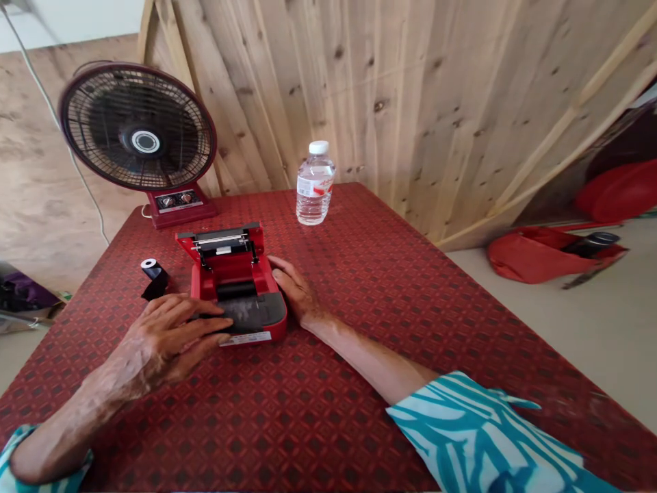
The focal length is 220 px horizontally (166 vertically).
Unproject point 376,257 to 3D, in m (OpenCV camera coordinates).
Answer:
(0.082, 0.027, 0.492)

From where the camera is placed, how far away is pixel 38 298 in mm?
730

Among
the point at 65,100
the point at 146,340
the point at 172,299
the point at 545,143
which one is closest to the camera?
the point at 146,340

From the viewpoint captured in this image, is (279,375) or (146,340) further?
(279,375)

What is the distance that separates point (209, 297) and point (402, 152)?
3.026 ft

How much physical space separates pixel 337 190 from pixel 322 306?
0.50 metres

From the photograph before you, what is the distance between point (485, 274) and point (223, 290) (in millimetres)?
1659

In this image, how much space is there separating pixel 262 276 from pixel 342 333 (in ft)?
0.45

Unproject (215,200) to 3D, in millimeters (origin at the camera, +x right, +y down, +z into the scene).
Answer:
(-334, -191, 606)

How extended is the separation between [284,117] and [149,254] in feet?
2.13

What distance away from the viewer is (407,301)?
1.383ft

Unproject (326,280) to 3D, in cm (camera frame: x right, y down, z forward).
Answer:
(-0.7, 8.2, 42.4)

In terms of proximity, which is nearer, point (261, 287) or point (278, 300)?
point (278, 300)

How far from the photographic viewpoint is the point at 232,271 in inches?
13.39

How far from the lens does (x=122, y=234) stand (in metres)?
0.44

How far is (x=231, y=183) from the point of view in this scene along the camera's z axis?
71.5 centimetres

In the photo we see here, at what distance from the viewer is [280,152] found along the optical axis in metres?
0.71

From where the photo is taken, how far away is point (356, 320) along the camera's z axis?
1.222 ft

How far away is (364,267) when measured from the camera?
46.5 centimetres

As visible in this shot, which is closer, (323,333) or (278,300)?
(278,300)

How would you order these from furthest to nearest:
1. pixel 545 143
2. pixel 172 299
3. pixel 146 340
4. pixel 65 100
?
pixel 545 143 > pixel 65 100 > pixel 172 299 > pixel 146 340

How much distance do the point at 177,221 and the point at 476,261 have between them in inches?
65.90

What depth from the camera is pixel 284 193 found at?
666 millimetres
